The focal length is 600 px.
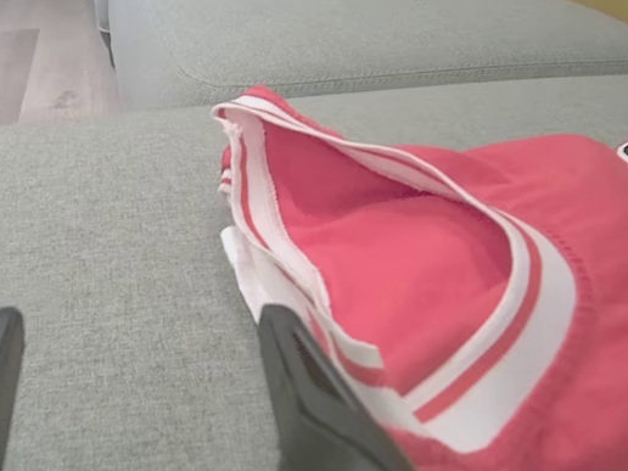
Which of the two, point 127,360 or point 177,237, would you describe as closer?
point 127,360

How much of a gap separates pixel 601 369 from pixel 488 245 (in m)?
0.049

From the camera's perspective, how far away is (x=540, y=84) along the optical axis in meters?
0.455

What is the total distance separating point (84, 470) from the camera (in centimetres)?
15.1

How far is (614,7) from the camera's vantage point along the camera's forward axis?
89.0cm

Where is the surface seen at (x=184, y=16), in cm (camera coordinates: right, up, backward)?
(-16.0, 27.6, -75.3)

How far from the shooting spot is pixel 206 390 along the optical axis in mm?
180

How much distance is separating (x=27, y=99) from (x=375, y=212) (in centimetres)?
145.9

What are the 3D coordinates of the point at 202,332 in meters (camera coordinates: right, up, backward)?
(-0.037, -0.033, -0.199)

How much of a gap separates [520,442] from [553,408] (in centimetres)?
1.4

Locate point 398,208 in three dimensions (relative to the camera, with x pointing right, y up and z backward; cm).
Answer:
(2.7, 0.9, -21.9)

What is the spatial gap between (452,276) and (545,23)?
0.629 meters

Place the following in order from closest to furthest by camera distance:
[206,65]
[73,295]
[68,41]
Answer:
[73,295]
[206,65]
[68,41]

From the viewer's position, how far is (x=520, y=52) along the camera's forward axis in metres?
0.680

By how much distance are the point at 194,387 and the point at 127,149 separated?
0.187 meters

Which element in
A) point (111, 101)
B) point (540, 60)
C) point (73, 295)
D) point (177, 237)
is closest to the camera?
point (73, 295)

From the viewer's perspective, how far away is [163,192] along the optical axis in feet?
0.906

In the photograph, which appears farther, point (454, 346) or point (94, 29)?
point (94, 29)

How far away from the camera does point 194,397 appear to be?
0.177m

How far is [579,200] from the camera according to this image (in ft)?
0.684

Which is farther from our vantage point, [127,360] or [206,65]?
[206,65]

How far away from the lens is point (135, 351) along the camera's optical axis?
0.189 meters

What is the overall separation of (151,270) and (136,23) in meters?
0.818
